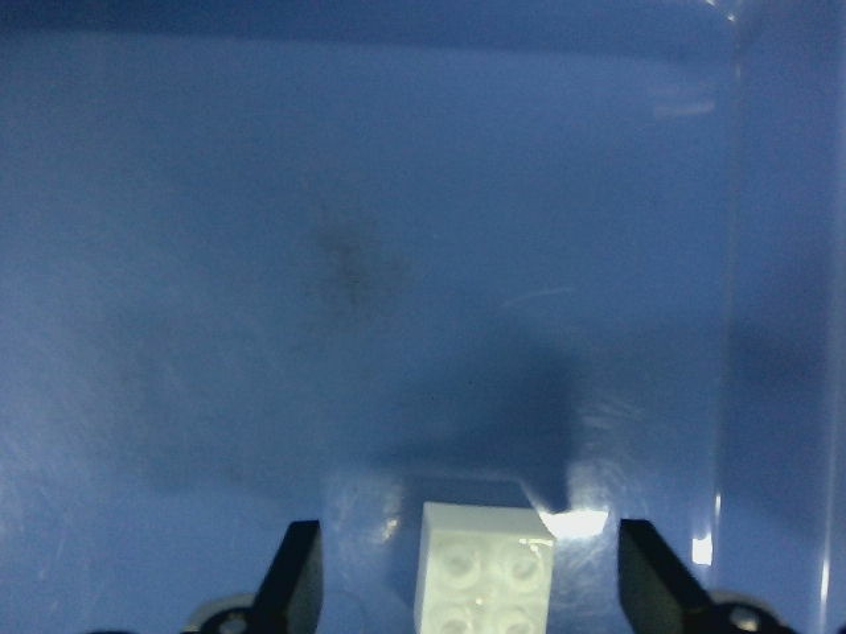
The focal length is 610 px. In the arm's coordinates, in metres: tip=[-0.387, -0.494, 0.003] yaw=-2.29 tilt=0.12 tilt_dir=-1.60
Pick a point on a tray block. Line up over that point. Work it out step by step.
Tray block: at (484, 573)
Spot straight below the gripper: (474, 539)
Gap right in the image ≈ 0.002 m
Gap up in the image ≈ -0.005 m
Image right, in the arm's axes = (cos(yaw), sin(yaw)) = (cos(-2.29), sin(-2.29)) = (-0.659, -0.752)
Image up, in the arm's axes = (-sin(yaw), cos(yaw)) = (0.752, -0.659)
Move = gap right × image right + gap up × image up = 0.002 × (-0.659, -0.752) + (-0.005) × (0.752, -0.659) = (-0.005, 0.002) m
Target = tip + move = (-0.387, -0.494) + (-0.005, 0.002) = (-0.392, -0.492) m
Length of the move = √((-0.005)² + 0.002²) = 0.005 m
Already lined up (within 0.02 m)? 0.005 < 0.02, so yes
